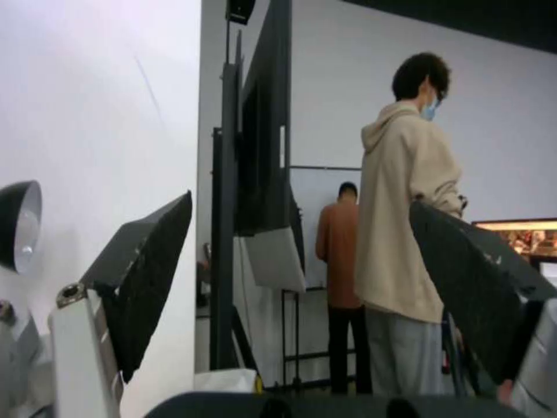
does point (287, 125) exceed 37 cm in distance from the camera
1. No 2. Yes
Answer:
2
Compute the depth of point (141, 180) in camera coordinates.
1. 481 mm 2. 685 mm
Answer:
2
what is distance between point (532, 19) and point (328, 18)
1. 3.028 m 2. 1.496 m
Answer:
1
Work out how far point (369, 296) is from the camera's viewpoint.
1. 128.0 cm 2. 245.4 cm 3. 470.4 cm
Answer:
1
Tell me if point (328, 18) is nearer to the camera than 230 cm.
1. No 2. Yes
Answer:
1
